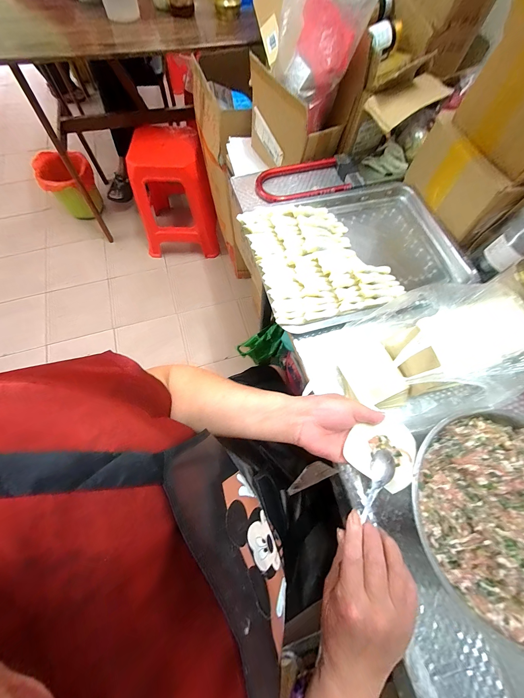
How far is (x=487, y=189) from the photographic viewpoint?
43.8 centimetres

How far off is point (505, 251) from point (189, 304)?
1.196 m

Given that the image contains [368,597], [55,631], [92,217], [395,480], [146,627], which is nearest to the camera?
[55,631]

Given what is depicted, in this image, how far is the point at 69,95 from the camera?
5.617 ft

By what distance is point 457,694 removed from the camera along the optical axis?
285 mm

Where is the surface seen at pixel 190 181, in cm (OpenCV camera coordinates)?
(-30.2, -70.7, 110.6)

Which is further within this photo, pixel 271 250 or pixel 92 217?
pixel 92 217

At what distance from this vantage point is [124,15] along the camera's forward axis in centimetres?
88.8

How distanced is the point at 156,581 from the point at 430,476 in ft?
0.988

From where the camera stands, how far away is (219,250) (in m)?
1.452

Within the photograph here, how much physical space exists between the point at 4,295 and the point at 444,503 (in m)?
1.927

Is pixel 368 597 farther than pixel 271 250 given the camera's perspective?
No

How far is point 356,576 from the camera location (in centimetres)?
24.0

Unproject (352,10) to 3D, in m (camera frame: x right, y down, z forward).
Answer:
(0.149, -0.558, 0.433)

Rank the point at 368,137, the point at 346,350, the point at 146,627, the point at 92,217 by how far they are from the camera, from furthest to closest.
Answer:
the point at 92,217
the point at 368,137
the point at 346,350
the point at 146,627

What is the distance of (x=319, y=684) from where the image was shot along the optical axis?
24.0cm

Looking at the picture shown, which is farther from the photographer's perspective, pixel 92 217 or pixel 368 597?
pixel 92 217

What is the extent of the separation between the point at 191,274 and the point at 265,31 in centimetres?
92.5

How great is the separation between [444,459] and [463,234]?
16.40 inches

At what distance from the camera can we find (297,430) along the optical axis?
0.989 ft

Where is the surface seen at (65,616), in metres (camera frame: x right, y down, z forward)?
(-0.104, 0.143, 0.140)

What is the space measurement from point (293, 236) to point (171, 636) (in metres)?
0.523

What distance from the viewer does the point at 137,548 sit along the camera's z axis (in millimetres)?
182
